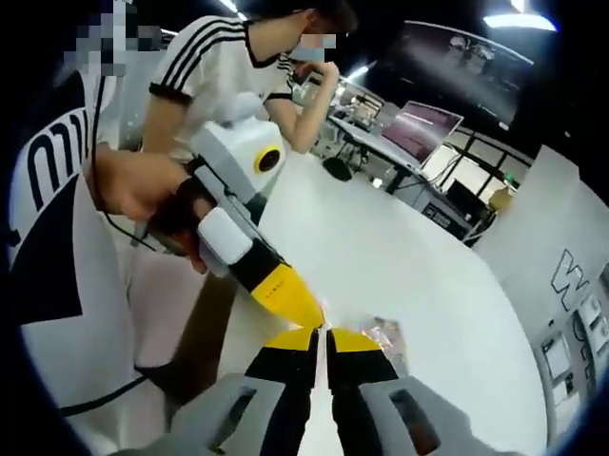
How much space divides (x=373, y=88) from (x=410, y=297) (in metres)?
5.512

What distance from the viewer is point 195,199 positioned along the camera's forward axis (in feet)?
0.369

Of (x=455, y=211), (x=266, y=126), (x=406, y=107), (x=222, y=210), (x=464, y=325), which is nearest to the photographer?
(x=222, y=210)

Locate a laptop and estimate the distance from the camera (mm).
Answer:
(423, 128), 544 mm

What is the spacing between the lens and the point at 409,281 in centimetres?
29.4

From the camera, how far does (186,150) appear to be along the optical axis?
1.201 ft

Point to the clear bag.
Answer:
(381,332)

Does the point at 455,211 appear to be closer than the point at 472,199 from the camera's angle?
Yes

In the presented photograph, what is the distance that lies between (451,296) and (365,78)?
5495 millimetres

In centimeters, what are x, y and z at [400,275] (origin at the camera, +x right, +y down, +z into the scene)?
(13.3, 6.2, 29.3)

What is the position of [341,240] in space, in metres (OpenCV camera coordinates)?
(0.037, 0.006, 0.286)

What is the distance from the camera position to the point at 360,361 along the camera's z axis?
2.79 inches

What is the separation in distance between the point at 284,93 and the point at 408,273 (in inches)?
21.50

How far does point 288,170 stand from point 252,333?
33.1 cm

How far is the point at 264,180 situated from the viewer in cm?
17.1

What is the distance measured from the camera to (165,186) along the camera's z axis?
10.8cm

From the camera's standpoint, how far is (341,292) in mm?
210

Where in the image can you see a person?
(228, 66)

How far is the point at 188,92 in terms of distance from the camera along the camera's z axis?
0.801 ft

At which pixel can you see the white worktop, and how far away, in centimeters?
[419, 266], 35.4 centimeters
